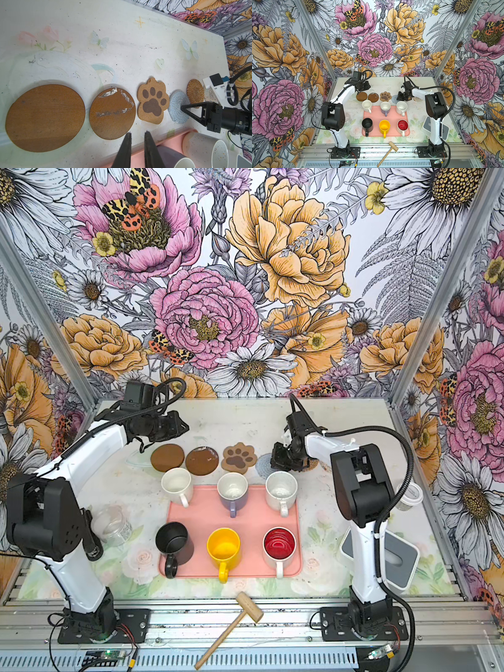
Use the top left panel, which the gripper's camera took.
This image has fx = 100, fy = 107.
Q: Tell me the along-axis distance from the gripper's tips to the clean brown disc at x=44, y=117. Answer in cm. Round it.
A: 7cm.
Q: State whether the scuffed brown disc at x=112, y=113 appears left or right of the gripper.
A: Left.
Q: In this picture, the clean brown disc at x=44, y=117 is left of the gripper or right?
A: Left.
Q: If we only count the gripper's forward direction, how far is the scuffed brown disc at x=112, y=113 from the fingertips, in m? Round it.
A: 0.12m.
